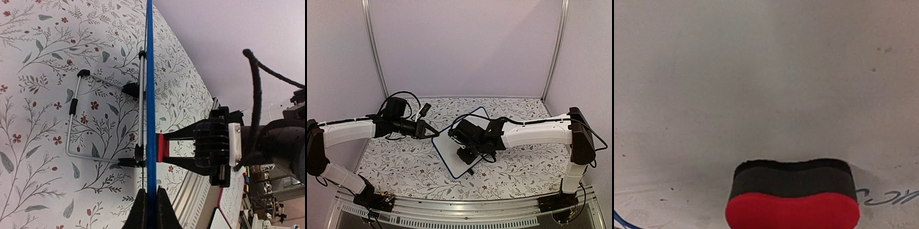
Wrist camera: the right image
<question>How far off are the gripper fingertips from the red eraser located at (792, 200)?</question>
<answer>3.3 centimeters</answer>
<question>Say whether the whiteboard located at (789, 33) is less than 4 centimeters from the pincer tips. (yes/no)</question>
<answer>No</answer>
